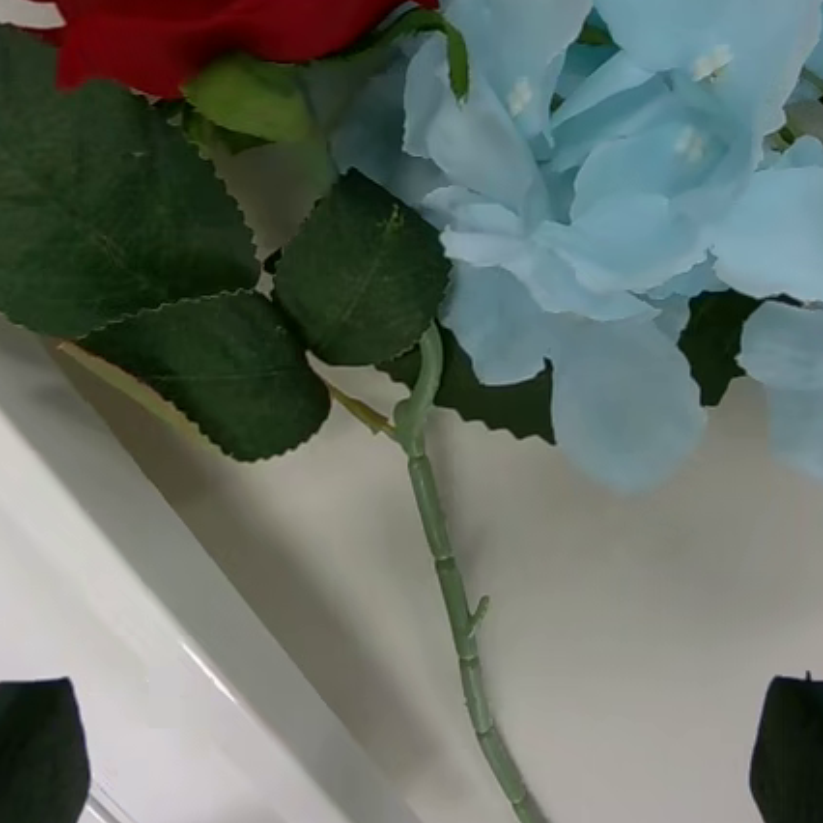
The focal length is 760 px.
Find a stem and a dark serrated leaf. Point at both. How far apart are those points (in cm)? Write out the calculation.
Stem: pixel (408, 418), depth: about 16.8 cm
Dark serrated leaf: pixel (242, 371), depth: about 14.2 cm
Offset in the image plane: about 3.3 cm
Depth offset = 16.8 - 14.2 = 2.6 cm
Straight-line distance = sqrt(offset in the image plane^2 + depth offset^2) = sqrt(3.3^2 + 2.6^2) = 4.2 cm
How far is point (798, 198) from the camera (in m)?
0.101
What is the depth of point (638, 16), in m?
0.111
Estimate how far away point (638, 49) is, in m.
0.113
